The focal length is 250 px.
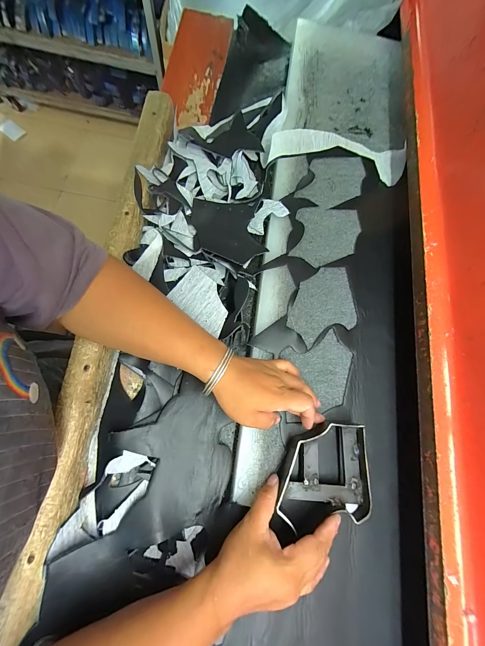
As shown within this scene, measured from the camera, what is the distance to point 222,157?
42.5cm

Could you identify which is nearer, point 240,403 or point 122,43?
point 240,403

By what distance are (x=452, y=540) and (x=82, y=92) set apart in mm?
2003

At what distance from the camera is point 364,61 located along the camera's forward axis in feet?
1.65

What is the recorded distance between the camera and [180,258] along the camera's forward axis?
0.37 meters

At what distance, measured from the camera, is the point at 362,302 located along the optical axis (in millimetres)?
392

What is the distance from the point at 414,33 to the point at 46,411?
83.2cm

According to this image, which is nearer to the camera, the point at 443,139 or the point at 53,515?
the point at 53,515

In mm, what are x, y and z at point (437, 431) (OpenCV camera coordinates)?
(223, 124, 282)

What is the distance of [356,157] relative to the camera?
1.475 feet

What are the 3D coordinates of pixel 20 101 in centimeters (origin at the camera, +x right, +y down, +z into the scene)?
(-116.1, -116.3, 129.1)

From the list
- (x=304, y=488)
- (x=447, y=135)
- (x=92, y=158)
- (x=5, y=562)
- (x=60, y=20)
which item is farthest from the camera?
(x=92, y=158)

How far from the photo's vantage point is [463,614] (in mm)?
239

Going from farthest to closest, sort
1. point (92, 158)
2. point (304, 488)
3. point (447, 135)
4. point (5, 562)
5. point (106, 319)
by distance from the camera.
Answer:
point (92, 158) → point (447, 135) → point (304, 488) → point (106, 319) → point (5, 562)

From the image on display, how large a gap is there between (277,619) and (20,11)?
1.99m

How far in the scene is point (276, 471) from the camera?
0.32 metres

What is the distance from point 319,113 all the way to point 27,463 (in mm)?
668

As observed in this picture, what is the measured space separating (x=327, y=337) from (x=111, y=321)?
0.29 meters

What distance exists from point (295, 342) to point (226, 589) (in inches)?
10.94

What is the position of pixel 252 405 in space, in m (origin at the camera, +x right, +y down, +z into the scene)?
(0.011, 0.093, 0.277)

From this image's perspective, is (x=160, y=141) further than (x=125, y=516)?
Yes

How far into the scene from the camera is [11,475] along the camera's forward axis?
0.18 meters

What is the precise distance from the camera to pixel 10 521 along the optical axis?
0.18 meters
